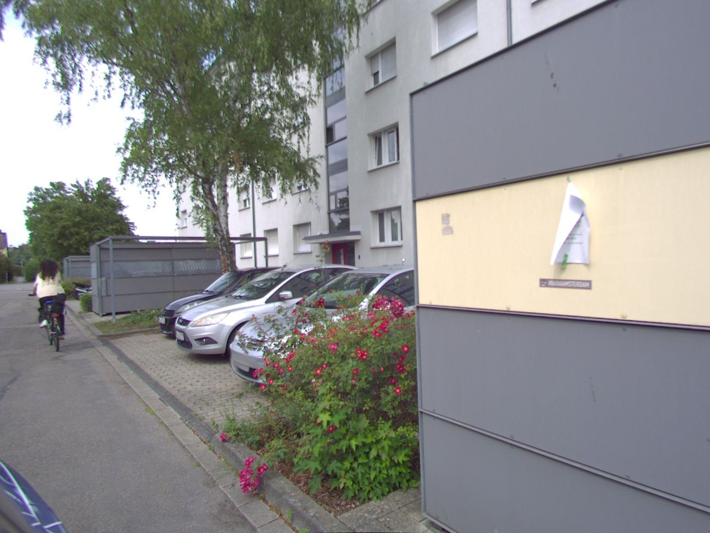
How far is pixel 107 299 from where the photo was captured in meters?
14.5

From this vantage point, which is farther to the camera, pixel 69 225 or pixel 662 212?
pixel 69 225

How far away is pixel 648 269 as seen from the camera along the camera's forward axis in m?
1.45

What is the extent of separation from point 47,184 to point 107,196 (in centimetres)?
2827

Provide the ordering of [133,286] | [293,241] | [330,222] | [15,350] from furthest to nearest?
[293,241] → [330,222] → [133,286] → [15,350]

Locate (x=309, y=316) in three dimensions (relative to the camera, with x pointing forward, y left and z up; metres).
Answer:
(5.25, 0.53, -0.57)

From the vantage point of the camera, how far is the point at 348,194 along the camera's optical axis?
1962cm

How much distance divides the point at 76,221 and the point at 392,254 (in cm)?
2480

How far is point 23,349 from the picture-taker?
30.0ft

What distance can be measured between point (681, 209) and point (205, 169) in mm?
11129

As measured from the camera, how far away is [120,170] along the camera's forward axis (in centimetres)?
865

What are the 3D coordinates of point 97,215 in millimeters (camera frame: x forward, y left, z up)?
(31208, 17835, 3439)

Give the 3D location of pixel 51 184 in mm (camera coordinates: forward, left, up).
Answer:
(54006, 36279, 9536)

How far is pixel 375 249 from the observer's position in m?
16.0

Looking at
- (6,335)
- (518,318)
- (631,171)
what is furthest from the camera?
(6,335)

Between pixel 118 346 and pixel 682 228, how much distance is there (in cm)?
973

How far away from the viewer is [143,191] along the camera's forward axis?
1245cm

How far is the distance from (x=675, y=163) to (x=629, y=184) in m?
0.13

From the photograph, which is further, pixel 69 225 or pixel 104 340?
pixel 69 225

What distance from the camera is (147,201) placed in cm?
1239

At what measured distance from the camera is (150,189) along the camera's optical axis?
490 inches

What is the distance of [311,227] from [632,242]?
1841cm

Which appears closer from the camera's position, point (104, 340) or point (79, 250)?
point (104, 340)
